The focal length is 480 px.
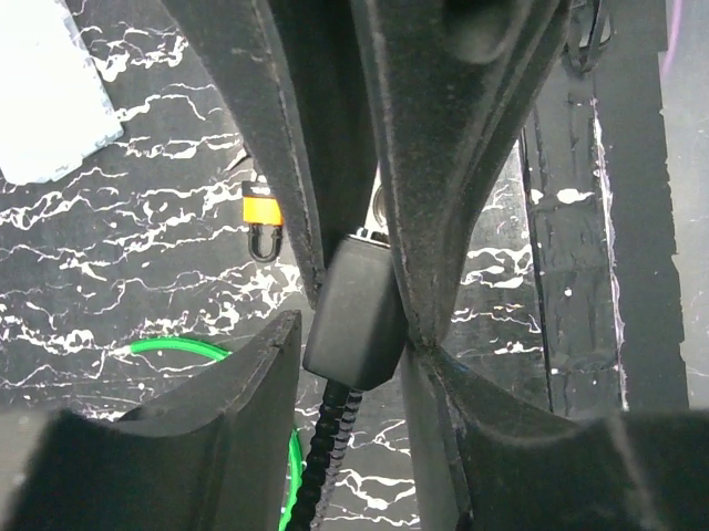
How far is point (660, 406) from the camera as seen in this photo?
0.440 meters

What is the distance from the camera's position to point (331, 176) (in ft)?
0.304

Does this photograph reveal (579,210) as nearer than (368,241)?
No

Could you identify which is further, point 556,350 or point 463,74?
point 556,350

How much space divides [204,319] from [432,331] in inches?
18.26

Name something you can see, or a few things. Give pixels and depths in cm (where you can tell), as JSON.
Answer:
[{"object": "ribbed black cable", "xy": [320, 465]}, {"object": "small orange padlock", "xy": [261, 215], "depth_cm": 48.4}]

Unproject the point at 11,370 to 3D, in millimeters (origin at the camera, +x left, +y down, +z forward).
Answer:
(429, 131, 592)

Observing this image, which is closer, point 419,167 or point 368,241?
point 419,167

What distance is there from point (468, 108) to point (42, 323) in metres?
0.654

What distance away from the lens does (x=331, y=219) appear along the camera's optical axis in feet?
0.322

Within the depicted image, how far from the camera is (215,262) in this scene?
521 millimetres

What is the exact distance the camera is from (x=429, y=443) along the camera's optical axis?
9.1 cm

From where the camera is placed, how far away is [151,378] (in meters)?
0.551

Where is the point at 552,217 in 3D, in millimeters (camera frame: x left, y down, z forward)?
(-185, -45, 448)

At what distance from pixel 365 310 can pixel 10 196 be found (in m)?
0.634

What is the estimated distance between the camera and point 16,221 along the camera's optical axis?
57.1 centimetres

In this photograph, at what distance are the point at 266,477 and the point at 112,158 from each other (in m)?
0.535

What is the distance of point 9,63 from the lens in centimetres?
50.7
